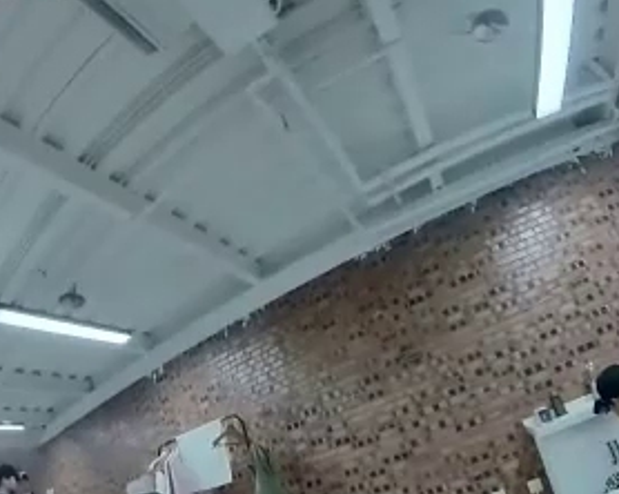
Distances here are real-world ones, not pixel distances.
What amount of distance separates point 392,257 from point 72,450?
16.547 feet

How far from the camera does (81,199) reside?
6.247 feet

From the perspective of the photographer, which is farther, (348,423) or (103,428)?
(103,428)

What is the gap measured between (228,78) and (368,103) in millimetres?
838

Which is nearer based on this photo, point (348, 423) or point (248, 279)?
point (348, 423)

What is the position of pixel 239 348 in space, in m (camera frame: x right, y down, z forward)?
(-0.645, 0.869, 2.918)

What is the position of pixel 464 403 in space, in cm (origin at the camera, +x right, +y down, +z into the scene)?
(98.3, 97.0, 181.8)

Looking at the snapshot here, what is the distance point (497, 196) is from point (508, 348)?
1.157 meters

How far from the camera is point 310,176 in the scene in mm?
2543

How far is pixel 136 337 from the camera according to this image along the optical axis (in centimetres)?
357.3

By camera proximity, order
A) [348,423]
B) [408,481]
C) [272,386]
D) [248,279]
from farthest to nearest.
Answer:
[248,279], [272,386], [348,423], [408,481]

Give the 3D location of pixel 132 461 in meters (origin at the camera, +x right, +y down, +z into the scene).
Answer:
(-2.099, 2.204, 3.111)

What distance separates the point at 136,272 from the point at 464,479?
2.977 meters

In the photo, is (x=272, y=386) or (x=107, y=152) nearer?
(x=107, y=152)

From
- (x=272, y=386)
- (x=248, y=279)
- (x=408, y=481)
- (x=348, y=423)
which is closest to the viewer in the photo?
(x=408, y=481)

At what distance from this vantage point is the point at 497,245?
2174 millimetres

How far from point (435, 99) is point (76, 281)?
299.3 cm

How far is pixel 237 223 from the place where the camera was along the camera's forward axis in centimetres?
274.2

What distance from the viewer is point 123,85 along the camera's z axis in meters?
1.667

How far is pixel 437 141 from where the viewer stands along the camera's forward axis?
2431 mm

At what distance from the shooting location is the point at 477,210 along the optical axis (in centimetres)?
237.0

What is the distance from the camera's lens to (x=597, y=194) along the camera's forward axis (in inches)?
77.45

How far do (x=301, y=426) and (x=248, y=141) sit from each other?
6.640 feet
